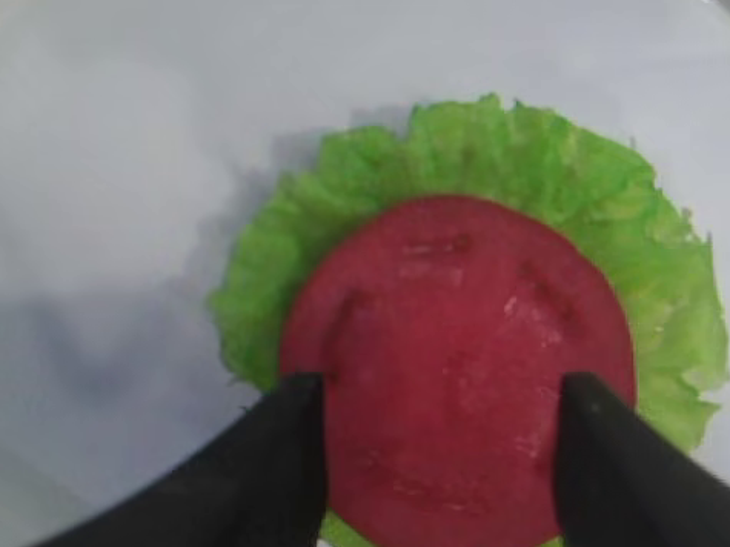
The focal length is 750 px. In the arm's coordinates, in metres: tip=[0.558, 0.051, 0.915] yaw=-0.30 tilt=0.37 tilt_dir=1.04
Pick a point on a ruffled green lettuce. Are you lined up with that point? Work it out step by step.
Ruffled green lettuce: pixel (526, 159)
Spot straight below the gripper: (425, 384)
Error right in the picture ≈ 0.024 m
Error up in the picture ≈ 0.052 m
Picture right, in the arm's axes = (cos(yaw), sin(yaw)) = (cos(-0.30), sin(-0.30)) = (0.955, -0.296)
Picture up, in the arm's axes = (-sin(yaw), cos(yaw)) = (0.296, 0.955)
Move = error right · picture right + error up · picture up = 0.024 · (0.955, -0.296) + 0.052 · (0.296, 0.955) = (0.038, 0.043) m
Goal = tip + move = (0.558, 0.051) + (0.038, 0.043) = (0.596, 0.094) m
Length of the move = √(0.038² + 0.043²) = 0.057 m
Lined up (within 0.02 m)? 0.057 ≥ 0.02, so no
